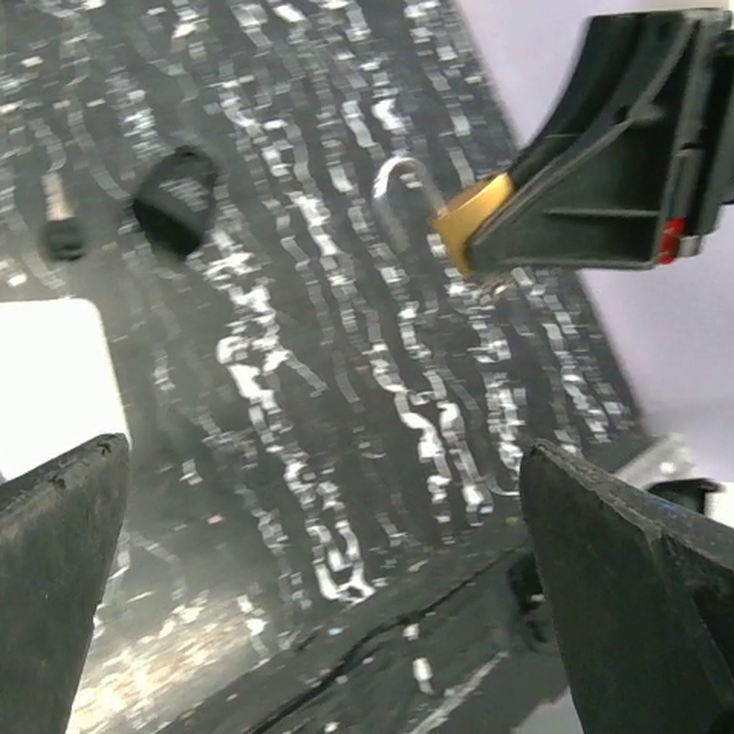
Question: Moving the tiny key at x=63, y=227 the least distance sideways to touch a side border, which border, right or left, would it touch?
Answer: left

Question: If I drag the padlock at x=470, y=222 straight away from the tiny key at x=63, y=227, which way does it move in the image, left or right?
Answer: right

Question: If both were identical tools, which would look larger to this wrist camera, the padlock at x=470, y=222 or the tiny key at x=63, y=227?
Answer: the padlock

